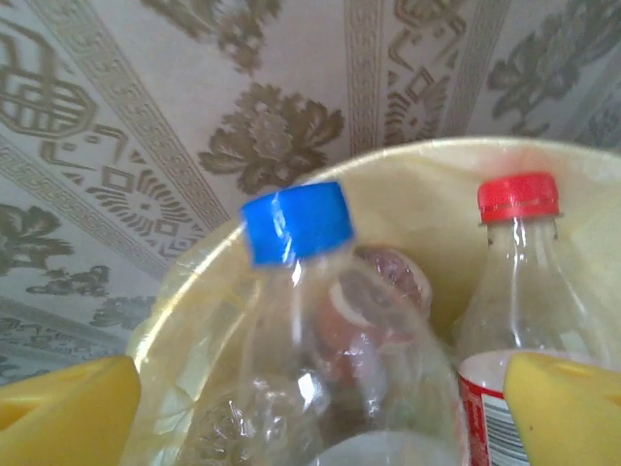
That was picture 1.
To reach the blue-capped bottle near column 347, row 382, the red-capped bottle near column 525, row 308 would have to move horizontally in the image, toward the left.
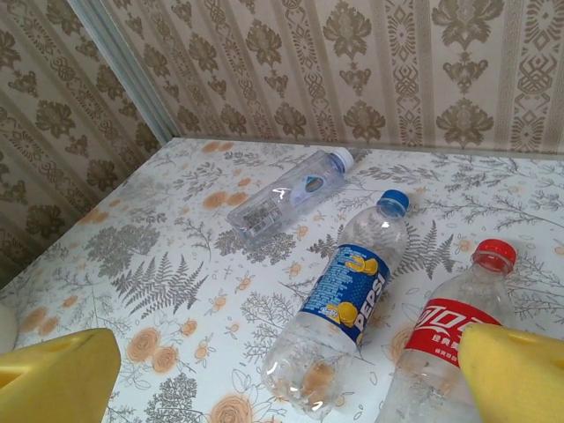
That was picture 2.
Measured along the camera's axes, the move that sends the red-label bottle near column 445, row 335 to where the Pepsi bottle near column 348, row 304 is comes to 57 mm left, 8 mm up and 49 mm forward.
